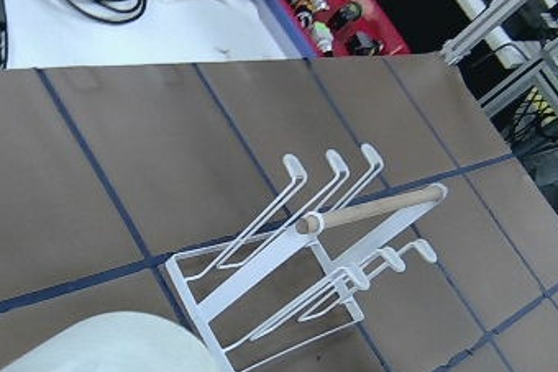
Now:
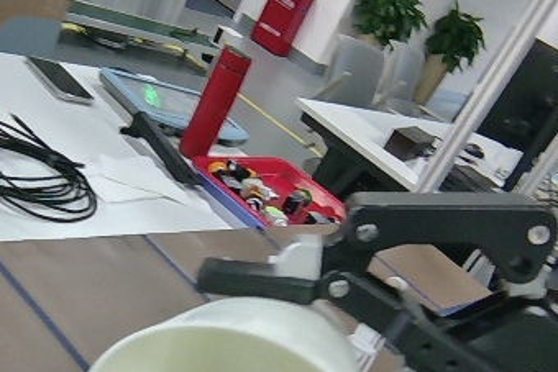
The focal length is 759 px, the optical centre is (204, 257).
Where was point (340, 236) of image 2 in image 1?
moved
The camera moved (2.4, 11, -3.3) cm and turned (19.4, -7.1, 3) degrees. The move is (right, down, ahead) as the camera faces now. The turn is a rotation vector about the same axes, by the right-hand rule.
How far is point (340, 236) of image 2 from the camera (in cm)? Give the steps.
Match in image 1: it moved, so can't triangulate
Estimated depth: about 27.1 cm
